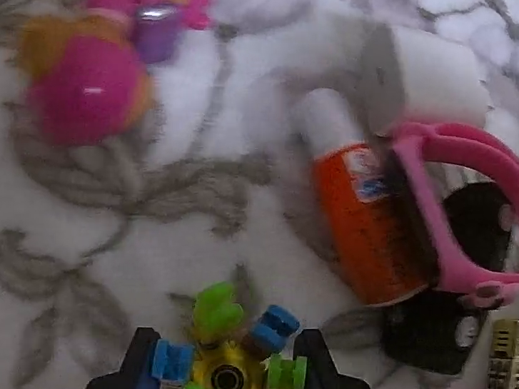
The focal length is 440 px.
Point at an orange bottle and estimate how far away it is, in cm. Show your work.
Pixel: (383, 268)
Edge pixels: (323, 210), (385, 183)
Size in pixels = √((385 - 323)² + (210 - 183)²) = 68 px
Real size ≈ 2.2 cm
Depth = focal length · real size / size in pixels = 440 · 2.2 / 68 = 14.2 cm
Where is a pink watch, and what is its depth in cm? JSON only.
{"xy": [462, 145], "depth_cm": 12.5}
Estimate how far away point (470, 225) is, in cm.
13.3
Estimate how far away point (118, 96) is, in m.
0.118
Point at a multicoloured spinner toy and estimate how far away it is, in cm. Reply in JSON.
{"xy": [228, 370], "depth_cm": 10.1}
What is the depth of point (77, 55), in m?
0.109
